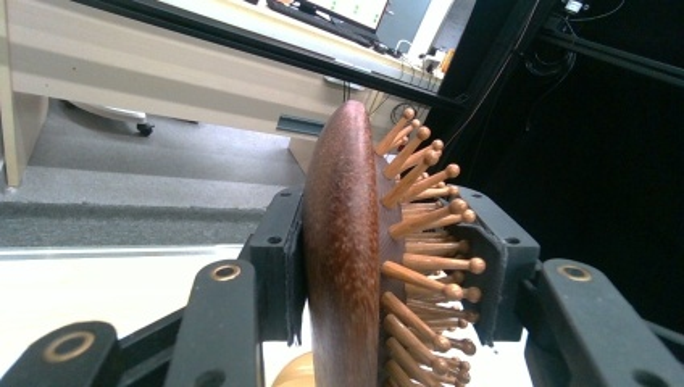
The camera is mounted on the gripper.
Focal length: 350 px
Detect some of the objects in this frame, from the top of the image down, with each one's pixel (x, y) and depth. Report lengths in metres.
beige desk: [258, 18], 1.089 m
black keyboard: [316, 21], 1.347 m
beige desk: [58, 49], 0.962 m

